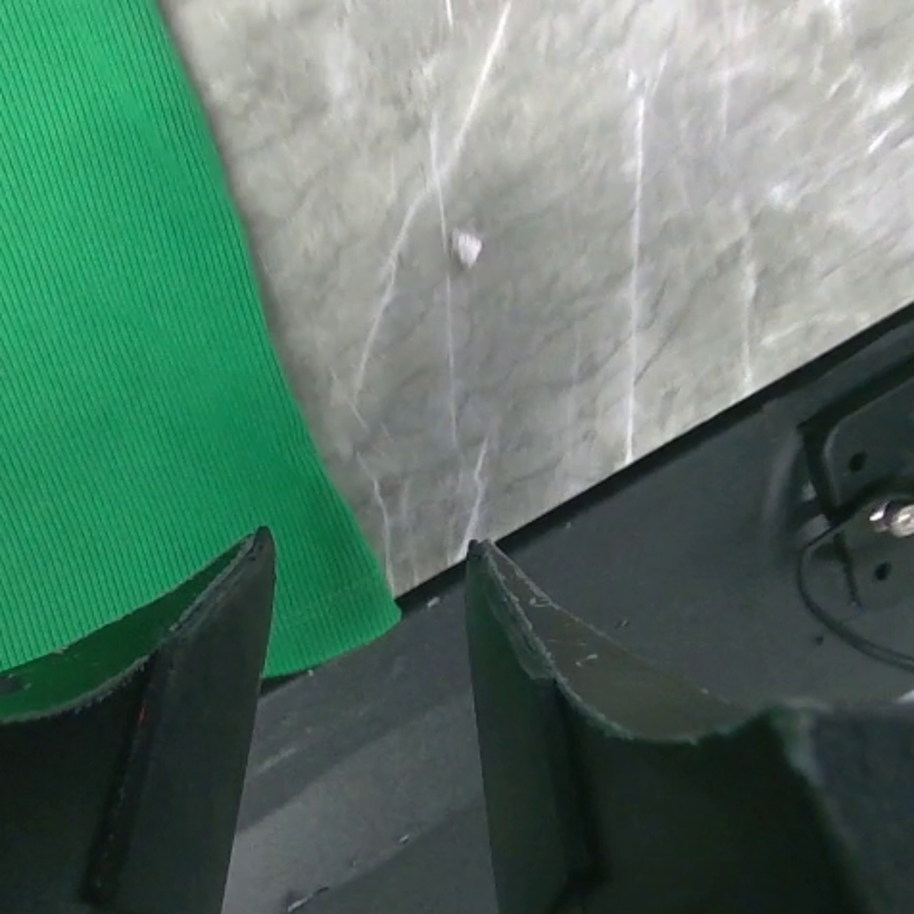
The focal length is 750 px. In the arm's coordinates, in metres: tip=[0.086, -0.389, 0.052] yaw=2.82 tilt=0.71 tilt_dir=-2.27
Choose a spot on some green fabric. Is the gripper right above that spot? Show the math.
Green fabric: at (45, 413)
Where the gripper would land: (327, 503)
Error right in the image: about -0.062 m
Error up in the image: about 0.025 m
Image right, in the arm's axes = (cos(yaw), sin(yaw)) = (cos(2.82), sin(2.82)) = (-0.949, 0.316)
Image up, in the arm's axes = (-sin(yaw), cos(yaw)) = (-0.316, -0.949)
Move = error right * image right + error up * image up = -0.062 * (-0.949, 0.316) + 0.025 * (-0.316, -0.949) = (0.051, -0.043) m
Goal = tip + move = (0.086, -0.389) + (0.051, -0.043) = (0.137, -0.432) m
Length of the move = sqrt(0.051^2 + (-0.043)^2) = 0.067 m
Lined up (within 0.02 m)? 0.067 >= 0.02, so no
